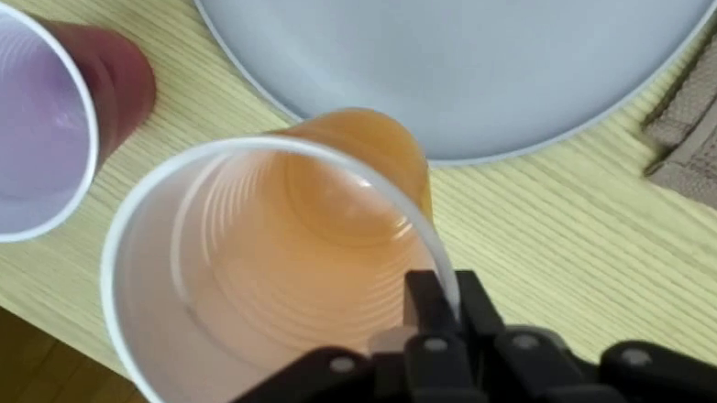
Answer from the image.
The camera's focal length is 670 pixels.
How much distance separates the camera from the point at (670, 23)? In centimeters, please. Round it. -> 33
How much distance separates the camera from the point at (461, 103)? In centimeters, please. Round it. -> 35
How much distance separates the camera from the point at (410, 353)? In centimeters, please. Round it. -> 12
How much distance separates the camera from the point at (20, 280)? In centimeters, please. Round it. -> 40
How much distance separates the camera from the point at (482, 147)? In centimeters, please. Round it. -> 35
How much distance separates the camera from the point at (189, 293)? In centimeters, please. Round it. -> 19
